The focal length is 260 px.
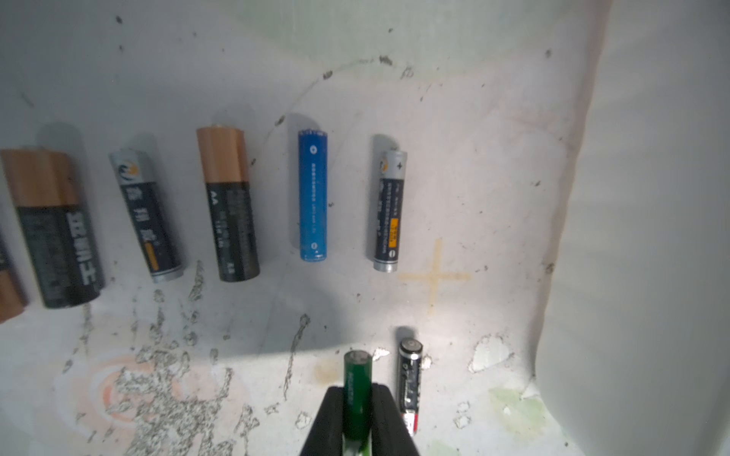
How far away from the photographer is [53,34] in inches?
3.13

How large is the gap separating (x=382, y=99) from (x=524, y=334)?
119 mm

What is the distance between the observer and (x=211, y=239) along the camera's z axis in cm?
9.8

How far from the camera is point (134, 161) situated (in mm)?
83

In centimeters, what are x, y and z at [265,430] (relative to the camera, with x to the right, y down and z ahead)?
(-4.4, 8.4, 12.0)

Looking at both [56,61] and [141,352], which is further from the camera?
[141,352]

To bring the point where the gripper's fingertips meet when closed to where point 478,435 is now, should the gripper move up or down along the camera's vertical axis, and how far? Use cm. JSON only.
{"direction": "down", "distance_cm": 4.6}

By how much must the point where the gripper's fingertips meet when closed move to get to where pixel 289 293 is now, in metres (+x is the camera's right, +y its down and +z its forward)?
(-0.029, -0.029, 0.011)

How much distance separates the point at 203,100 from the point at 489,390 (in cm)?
17.0

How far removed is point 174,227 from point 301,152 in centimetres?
5.5

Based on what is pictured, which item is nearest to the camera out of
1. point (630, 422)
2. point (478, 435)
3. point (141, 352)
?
point (630, 422)

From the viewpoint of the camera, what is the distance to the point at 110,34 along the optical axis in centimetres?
8.1

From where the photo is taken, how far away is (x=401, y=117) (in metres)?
0.095

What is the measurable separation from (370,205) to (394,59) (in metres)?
0.049

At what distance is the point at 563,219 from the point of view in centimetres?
11.1

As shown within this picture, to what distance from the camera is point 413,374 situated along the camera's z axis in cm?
11.0

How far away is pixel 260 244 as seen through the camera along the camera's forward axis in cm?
10.0

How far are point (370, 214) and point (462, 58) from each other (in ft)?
0.205

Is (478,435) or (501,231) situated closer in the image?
(501,231)

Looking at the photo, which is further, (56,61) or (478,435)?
(478,435)

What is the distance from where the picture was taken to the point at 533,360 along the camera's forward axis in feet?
0.416

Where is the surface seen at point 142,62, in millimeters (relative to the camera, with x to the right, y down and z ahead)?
(-71, -54, 84)

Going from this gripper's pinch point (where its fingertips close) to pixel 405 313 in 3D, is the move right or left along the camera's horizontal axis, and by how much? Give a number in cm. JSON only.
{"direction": "right", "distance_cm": 2.1}

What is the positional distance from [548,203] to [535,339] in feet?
0.203

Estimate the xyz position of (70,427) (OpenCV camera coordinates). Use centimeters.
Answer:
(-12.5, 7.7, 11.0)

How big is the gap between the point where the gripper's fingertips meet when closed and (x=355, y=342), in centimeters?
2.0

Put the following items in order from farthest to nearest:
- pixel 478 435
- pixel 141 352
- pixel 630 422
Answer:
pixel 478 435 > pixel 141 352 > pixel 630 422
